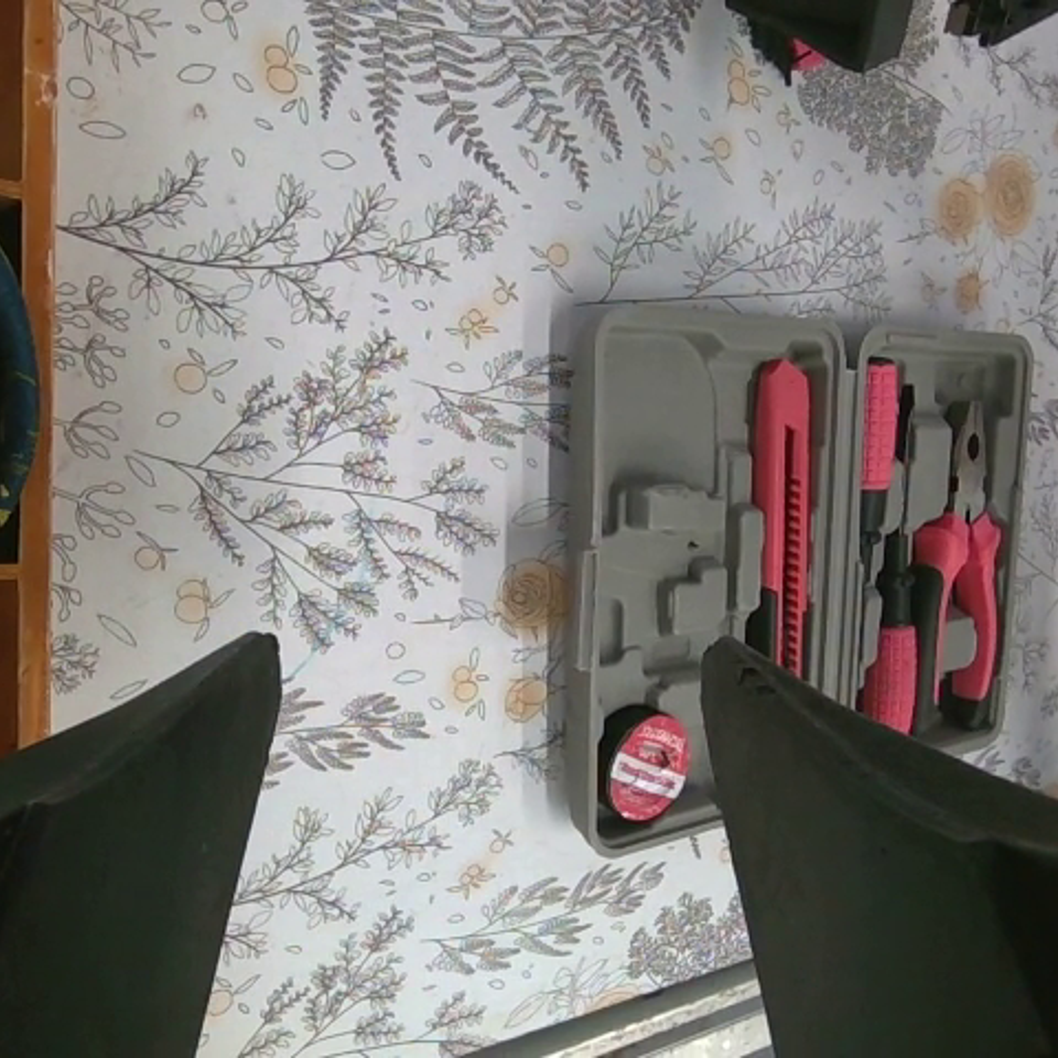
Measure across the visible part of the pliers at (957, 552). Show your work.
True span: about 15.7 cm
Endpoints: (957, 406), (957, 724)
Apparent span = 724 - 406 = 318 px
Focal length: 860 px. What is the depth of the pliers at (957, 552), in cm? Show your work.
Distance from the camera = focal length * true span / apparent span = 860 * 15.7 / 318 = 42.5 cm
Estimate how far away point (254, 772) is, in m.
0.13
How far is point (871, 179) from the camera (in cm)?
37.2
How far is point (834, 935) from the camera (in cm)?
8.8
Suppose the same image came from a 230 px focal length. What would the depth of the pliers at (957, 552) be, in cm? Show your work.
Distance from the camera = focal length * true span / apparent span = 230 * 15.7 / 318 = 11.4 cm
